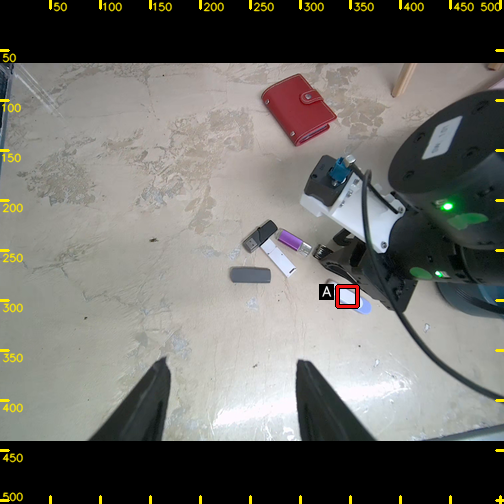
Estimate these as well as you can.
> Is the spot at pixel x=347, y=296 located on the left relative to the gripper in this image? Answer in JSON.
{"result": false}
